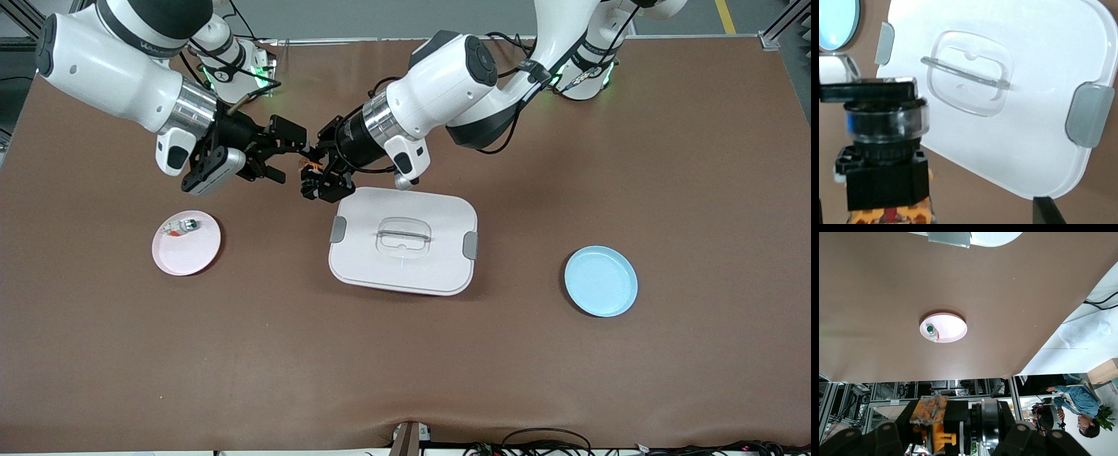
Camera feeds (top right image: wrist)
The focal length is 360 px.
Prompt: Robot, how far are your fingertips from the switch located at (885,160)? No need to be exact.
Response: The fingertips are 4 cm from the switch located at (885,160).

